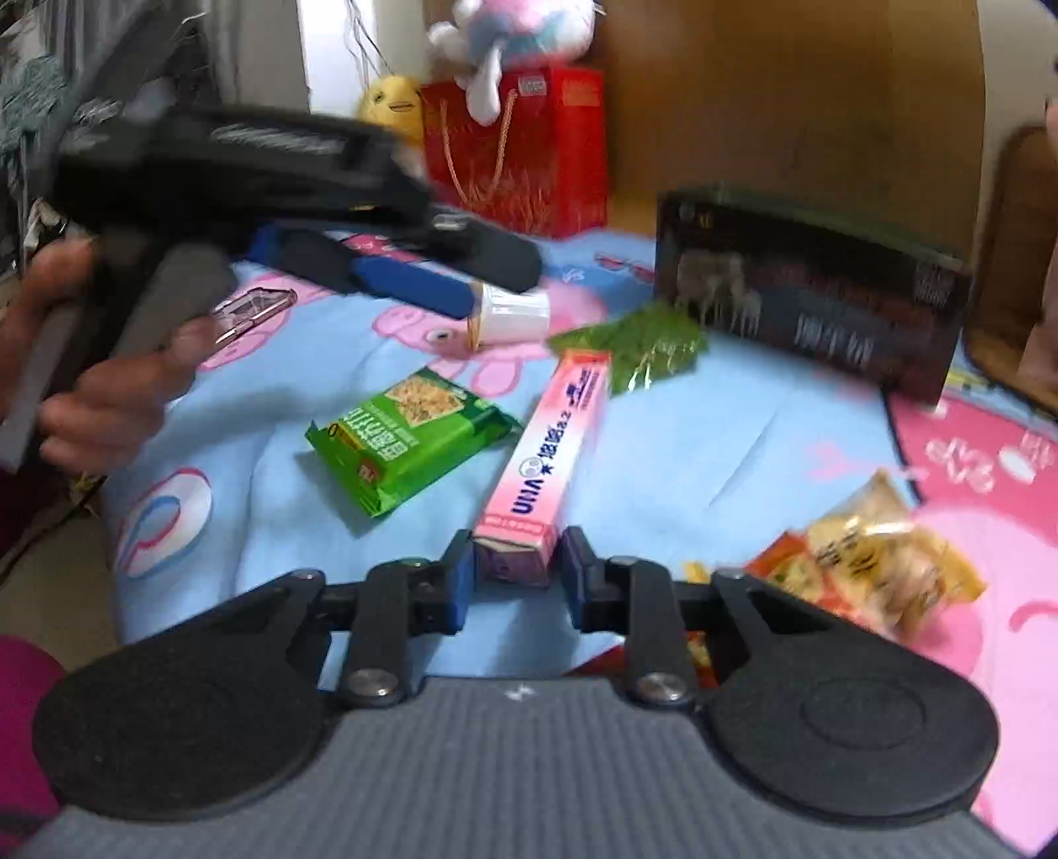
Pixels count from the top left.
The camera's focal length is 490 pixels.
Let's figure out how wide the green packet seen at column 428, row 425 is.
~6.8 centimetres.

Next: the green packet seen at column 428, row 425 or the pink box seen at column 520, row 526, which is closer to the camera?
The pink box.

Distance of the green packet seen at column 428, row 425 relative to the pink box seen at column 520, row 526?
~7.6 centimetres.

